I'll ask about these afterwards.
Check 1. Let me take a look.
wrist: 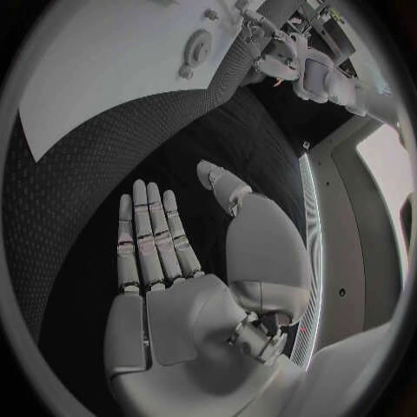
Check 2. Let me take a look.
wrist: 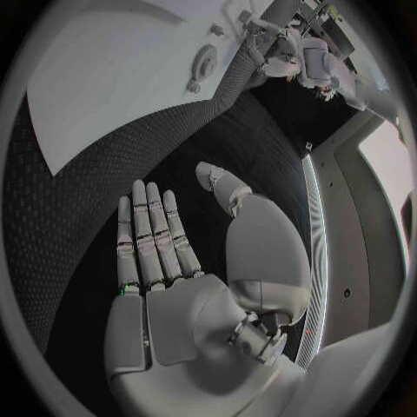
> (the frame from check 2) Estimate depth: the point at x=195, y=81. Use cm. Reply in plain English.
Measured from the camera, the point at x=195, y=81 is 16.1 cm away.
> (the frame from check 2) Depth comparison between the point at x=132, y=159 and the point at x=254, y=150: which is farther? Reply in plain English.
Depth comparison of the point at x=132, y=159 and the point at x=254, y=150: the farther is the point at x=254, y=150.
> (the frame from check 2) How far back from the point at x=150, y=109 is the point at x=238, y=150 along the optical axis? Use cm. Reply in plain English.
The front-to-back separation from the point at x=150, y=109 back to the point at x=238, y=150 is 108.7 cm.
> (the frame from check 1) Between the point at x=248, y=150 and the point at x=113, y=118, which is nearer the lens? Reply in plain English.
The nearer to the camera, of the point at x=113, y=118 and the point at x=248, y=150, is the point at x=113, y=118.
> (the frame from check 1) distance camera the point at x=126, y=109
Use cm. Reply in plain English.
Measured from the camera, the point at x=126, y=109 is 11.7 cm away.
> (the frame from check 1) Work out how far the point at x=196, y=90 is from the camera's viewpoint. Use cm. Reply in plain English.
The z-distance from the camera to the point at x=196, y=90 is 24.6 cm.
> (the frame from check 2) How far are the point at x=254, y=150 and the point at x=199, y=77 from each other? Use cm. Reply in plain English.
The estimated distance from the point at x=199, y=77 to the point at x=254, y=150 is 141.4 cm.
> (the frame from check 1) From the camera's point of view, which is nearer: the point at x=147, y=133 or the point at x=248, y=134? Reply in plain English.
Between the point at x=147, y=133 and the point at x=248, y=134, the one closer to the camera is the point at x=147, y=133.
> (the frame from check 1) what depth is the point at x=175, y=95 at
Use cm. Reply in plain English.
The point at x=175, y=95 has a depth from the camera of 19.2 cm.
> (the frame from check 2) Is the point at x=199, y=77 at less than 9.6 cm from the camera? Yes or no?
no
